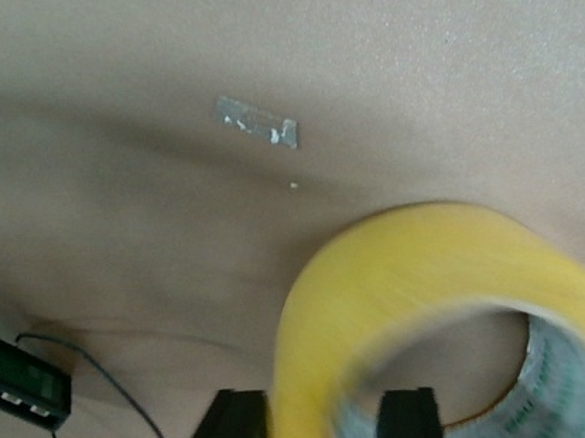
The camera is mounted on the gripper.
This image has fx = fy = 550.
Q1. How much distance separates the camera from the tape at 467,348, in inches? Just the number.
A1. 7.9

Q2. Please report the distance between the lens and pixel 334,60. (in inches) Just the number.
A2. 7.0

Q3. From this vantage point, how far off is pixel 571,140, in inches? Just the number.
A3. 7.0

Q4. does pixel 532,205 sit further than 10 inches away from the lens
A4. nope

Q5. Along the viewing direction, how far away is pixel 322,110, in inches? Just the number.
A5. 7.2

